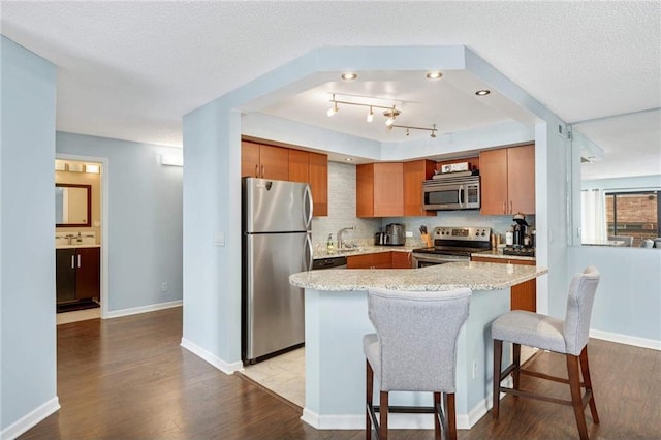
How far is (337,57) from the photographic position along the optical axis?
227 centimetres

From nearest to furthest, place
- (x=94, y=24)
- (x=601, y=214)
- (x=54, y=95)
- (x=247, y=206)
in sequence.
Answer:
(x=94, y=24)
(x=54, y=95)
(x=247, y=206)
(x=601, y=214)

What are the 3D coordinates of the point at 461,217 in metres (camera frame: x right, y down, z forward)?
(1.83, -0.04, 5.20)

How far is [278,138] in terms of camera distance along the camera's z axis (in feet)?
12.7

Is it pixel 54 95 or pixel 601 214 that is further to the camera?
pixel 601 214

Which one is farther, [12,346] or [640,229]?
[640,229]

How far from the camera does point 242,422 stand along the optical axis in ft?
7.68

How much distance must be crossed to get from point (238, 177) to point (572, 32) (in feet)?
8.31

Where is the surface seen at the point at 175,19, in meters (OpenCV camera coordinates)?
(-0.83, -1.08, 1.99)

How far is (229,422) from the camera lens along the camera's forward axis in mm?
2346

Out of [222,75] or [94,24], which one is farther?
[222,75]

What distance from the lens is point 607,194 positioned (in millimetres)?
4109

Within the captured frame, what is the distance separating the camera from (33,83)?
2398 millimetres

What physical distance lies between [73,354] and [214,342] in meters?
1.42

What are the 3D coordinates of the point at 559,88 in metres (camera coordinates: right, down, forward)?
(1.87, -1.08, 3.05)

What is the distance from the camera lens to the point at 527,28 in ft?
6.82

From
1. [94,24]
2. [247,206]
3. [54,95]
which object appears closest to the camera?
[94,24]

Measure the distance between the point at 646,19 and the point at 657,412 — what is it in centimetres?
242

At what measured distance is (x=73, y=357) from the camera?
346 cm

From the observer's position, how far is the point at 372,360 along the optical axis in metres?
1.89

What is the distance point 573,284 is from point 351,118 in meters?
2.60

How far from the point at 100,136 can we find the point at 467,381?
196 inches

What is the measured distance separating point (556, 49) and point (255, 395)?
121 inches
